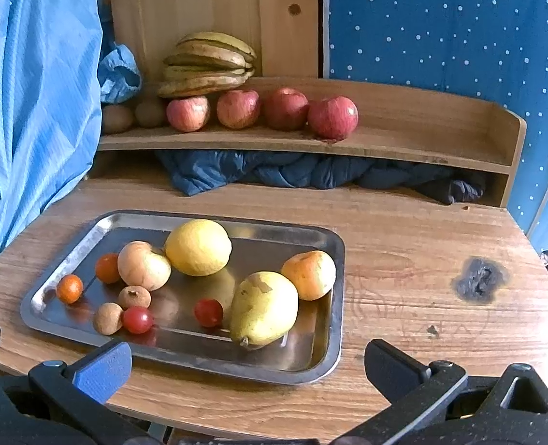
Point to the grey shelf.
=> There isn't a grey shelf in this view.
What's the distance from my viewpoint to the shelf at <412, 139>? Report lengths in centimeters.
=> About 50.5 cm.
